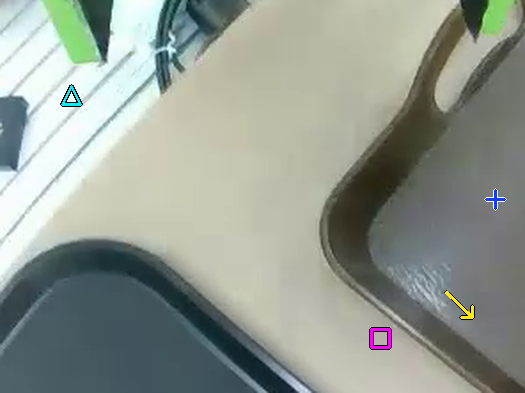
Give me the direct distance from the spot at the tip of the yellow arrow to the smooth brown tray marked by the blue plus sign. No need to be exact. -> About 6 cm
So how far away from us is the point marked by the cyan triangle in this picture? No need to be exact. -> About 52 cm
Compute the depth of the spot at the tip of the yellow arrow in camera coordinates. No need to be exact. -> About 29 cm
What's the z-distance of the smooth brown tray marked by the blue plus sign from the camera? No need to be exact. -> About 31 cm
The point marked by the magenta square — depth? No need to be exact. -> About 30 cm
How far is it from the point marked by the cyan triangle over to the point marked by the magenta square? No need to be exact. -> About 34 cm
